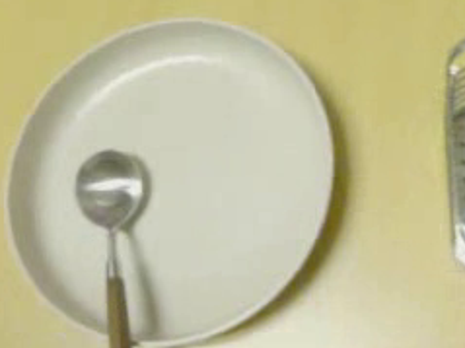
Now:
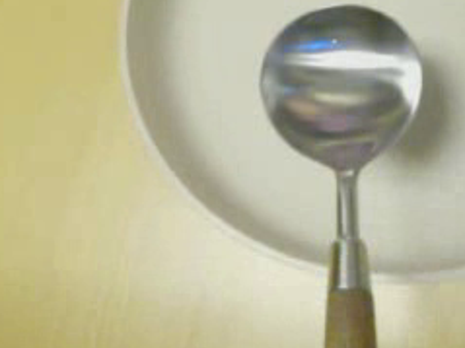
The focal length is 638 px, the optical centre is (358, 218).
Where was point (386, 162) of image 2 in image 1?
[171, 277]
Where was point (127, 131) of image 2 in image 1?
[20, 273]
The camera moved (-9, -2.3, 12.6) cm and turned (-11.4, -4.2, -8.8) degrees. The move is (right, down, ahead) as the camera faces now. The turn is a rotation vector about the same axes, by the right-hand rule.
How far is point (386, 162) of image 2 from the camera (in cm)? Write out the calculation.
Same point in image 1: (171, 277)
Lens distortion: too large to triangulate
Estimated depth ≈ 23.3 cm
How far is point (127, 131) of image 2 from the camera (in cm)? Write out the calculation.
Same point in image 1: (20, 273)
Lens distortion: too large to triangulate
Estimated depth ≈ 25.5 cm
